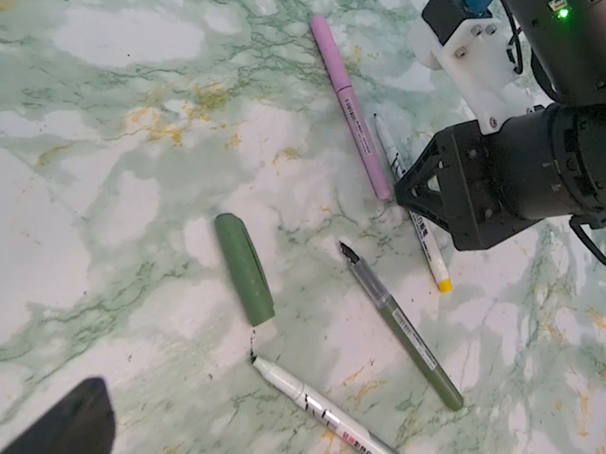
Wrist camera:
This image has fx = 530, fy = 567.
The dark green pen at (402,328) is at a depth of 35 centimetres.
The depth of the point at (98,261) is 27 centimetres.
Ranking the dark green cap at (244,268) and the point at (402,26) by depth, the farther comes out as the point at (402,26).
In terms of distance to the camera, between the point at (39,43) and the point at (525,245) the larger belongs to the point at (525,245).
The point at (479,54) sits 29 centimetres from the camera.
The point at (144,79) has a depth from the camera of 31 centimetres.
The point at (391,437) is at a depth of 33 centimetres.
